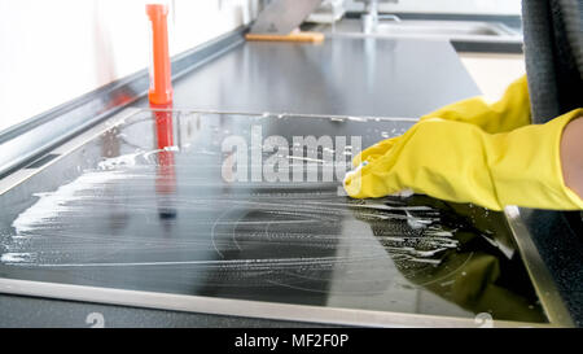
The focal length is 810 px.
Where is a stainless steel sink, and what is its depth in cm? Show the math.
Pixel: (424, 30)
Opposite edges: (312, 27), (520, 33)
Size in the image = sqrt((520 - 312)**2 + (33 - 27)**2) = 208 px
Actual size ~ 64.0 cm
Distance = focal length * actual size / size in the image = 810 * 64.0 / 208 = 249.2 cm
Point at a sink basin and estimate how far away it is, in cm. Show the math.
Pixel: (443, 29)
Opposite edges: (376, 27), (514, 33)
Size in the image = sqrt((514 - 376)**2 + (33 - 27)**2) = 138 px
Actual size ~ 43.2 cm
Distance = focal length * actual size / size in the image = 810 * 43.2 / 138 = 253.6 cm
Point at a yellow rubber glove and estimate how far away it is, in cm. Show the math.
Pixel: (474, 116)
Opposite edges: (356, 156), (529, 100)
Size in the image = sqrt((529 - 356)**2 + (156 - 100)**2) = 182 px
Actual size ~ 22.9 cm
Distance = focal length * actual size / size in the image = 810 * 22.9 / 182 = 101.9 cm
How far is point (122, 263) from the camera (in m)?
0.83
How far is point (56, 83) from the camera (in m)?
1.11
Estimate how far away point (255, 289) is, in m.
0.80
